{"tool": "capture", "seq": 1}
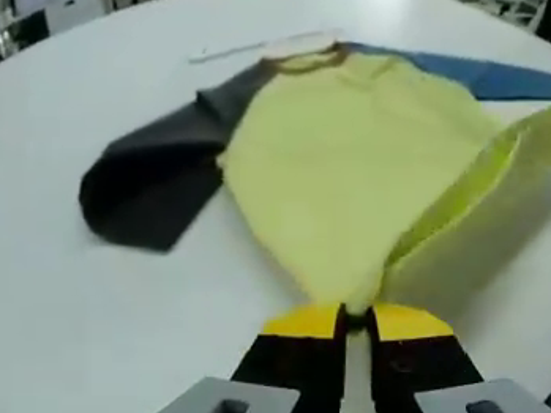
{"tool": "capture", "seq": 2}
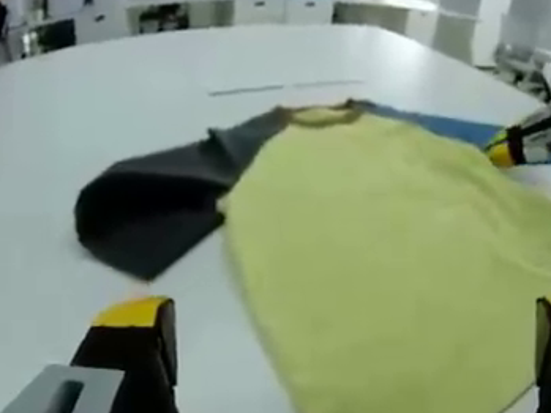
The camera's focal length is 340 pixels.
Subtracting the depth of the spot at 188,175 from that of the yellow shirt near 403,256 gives -44mm.
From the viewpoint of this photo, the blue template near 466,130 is 450mm away.
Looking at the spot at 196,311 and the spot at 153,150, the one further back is the spot at 153,150.
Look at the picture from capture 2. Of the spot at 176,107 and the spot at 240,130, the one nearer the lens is the spot at 240,130.
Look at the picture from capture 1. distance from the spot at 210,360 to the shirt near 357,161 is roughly 199mm
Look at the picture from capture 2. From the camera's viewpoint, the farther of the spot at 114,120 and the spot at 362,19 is the spot at 362,19.
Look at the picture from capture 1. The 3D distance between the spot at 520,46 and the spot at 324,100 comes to 492mm.
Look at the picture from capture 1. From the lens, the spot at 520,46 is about 484mm away.
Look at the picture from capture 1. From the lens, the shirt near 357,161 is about 283mm away.
